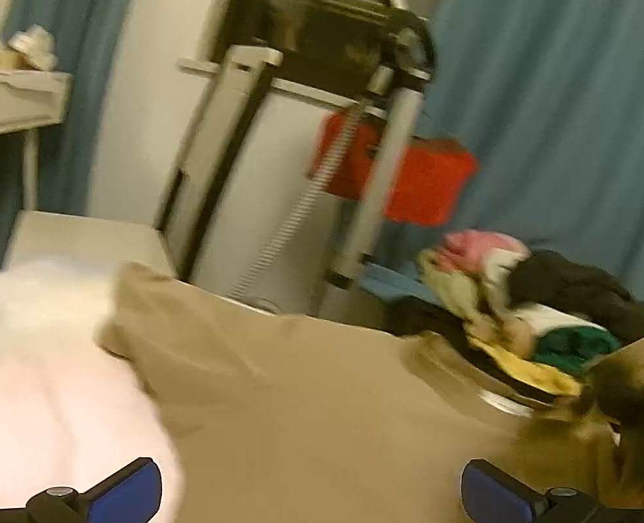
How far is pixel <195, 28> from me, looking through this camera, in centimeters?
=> 149.4
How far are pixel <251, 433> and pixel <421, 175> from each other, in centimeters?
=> 86.7
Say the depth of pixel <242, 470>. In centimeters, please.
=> 28.3
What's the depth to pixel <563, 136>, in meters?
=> 1.330
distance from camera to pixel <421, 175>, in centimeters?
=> 107.9
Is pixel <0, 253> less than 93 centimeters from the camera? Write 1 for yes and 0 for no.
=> 0
